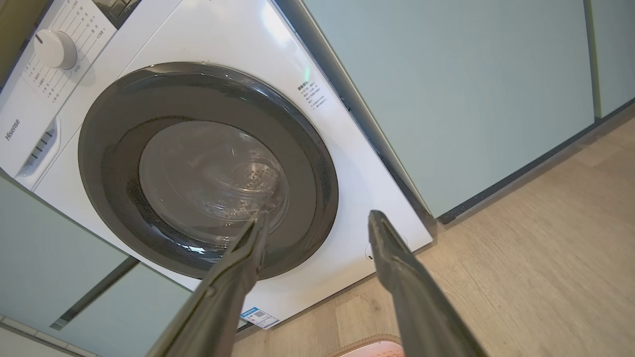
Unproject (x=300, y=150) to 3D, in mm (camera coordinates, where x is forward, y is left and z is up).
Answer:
(437, 27, 46)

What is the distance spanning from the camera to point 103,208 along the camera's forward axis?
18.22 inches

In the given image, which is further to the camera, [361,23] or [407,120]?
[407,120]

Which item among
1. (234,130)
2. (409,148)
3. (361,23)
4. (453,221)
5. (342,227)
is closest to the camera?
(361,23)

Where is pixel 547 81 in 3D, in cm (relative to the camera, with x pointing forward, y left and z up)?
(46.2, -45.7, 18.7)

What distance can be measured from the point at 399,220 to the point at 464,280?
0.187 metres

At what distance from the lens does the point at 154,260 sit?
0.529 metres

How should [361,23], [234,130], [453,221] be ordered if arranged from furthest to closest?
[453,221] → [234,130] → [361,23]

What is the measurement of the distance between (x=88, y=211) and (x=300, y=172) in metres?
0.451

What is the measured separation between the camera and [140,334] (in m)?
0.739

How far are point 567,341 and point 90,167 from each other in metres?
0.857

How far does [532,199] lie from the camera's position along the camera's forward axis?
0.564 m

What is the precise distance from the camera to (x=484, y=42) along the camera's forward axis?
420mm

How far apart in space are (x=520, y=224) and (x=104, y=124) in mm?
847

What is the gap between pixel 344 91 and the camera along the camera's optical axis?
43.9 centimetres

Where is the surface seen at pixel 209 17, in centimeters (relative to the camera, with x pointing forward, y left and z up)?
(35.4, 15.7, 23.4)

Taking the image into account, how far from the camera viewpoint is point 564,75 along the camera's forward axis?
18.11 inches

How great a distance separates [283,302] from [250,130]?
512 millimetres

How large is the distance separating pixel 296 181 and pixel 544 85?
0.525 meters

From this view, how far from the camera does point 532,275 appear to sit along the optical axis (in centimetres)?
46.0

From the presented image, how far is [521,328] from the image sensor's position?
417mm

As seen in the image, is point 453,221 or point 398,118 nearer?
point 398,118

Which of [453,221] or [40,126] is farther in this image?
[453,221]
